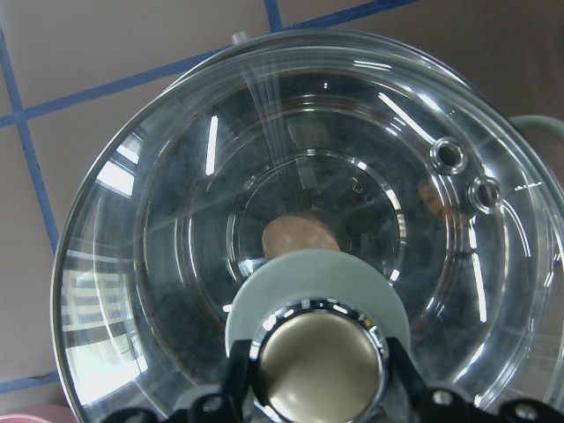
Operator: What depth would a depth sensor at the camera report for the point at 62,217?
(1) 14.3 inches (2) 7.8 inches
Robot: 1
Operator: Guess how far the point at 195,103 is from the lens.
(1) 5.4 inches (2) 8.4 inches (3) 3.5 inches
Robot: 2
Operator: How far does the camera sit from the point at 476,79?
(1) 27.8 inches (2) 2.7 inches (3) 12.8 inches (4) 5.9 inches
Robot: 3
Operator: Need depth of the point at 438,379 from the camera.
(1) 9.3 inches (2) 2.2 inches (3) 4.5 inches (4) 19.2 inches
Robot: 1
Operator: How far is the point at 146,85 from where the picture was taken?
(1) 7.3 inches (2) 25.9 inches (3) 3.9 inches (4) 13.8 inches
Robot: 4
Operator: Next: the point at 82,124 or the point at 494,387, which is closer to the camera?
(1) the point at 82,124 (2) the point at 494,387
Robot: 2
